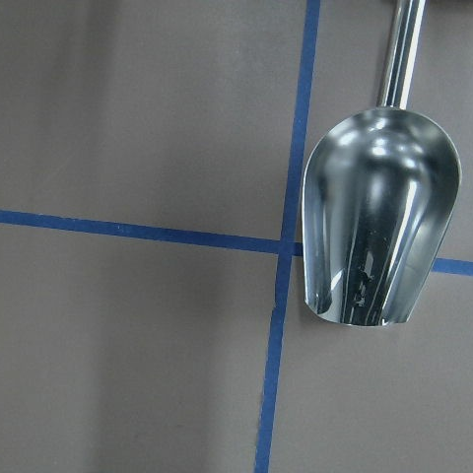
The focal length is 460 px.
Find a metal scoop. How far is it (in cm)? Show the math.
Location: (382, 222)
Edge pixels: (316, 145), (460, 182)
Apparent size = √((460 - 316)² + (182 - 145)²) = 149 px
True size ≈ 9.3 cm
Distance from the camera = focal length × true size / apparent size = 460 × 9.3 / 149 = 28.7 cm
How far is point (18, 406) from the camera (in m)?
0.35
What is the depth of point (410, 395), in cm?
32.4
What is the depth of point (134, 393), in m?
0.34
